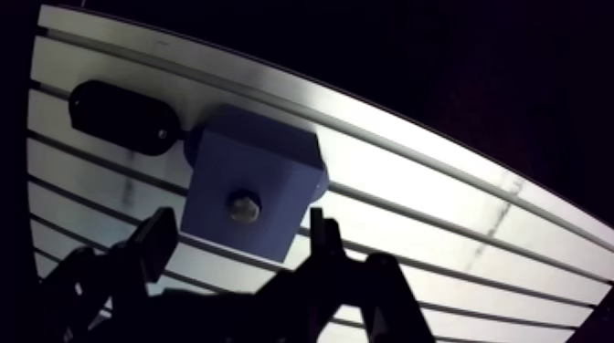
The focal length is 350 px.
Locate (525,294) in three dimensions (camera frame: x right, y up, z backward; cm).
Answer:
(28.3, -14.4, -36.3)

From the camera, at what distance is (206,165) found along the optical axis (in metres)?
0.20

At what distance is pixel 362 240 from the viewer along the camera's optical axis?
313mm

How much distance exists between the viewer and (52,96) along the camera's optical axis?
247mm

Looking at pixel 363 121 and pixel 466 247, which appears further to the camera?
pixel 466 247

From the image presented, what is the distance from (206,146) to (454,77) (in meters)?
0.20

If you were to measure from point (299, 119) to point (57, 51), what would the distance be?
0.22m

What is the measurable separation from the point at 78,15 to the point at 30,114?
0.11m

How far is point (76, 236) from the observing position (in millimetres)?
314

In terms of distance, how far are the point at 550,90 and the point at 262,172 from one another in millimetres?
266

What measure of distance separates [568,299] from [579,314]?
61 millimetres

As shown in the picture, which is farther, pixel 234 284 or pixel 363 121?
pixel 234 284

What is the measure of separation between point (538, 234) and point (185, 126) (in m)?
0.37

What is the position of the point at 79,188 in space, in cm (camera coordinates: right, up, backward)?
(-21.4, -0.7, -28.6)

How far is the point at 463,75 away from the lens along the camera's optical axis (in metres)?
0.25

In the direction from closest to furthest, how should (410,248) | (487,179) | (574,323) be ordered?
(487,179), (410,248), (574,323)

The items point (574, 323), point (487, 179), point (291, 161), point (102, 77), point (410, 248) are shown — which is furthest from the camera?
point (574, 323)

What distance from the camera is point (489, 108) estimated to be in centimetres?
26.2

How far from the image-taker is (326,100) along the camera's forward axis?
259 millimetres

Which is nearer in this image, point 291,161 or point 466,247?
point 291,161

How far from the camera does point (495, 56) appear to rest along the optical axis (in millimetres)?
243

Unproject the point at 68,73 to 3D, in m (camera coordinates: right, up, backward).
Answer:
(-0.201, 0.092, -0.240)

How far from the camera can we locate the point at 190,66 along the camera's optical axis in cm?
24.4
